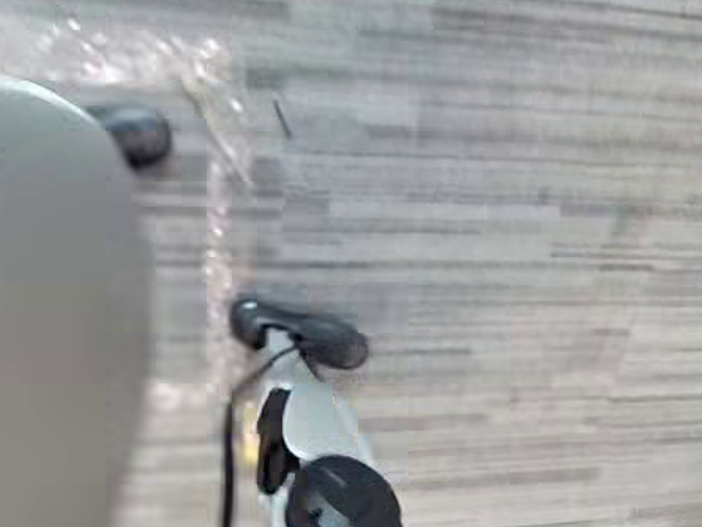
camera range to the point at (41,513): 0.139 m
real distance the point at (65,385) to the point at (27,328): 0.021 m
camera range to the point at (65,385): 0.144 m
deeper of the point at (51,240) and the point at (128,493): the point at (128,493)
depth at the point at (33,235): 0.142 m
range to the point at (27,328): 0.136 m
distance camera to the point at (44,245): 0.143 m
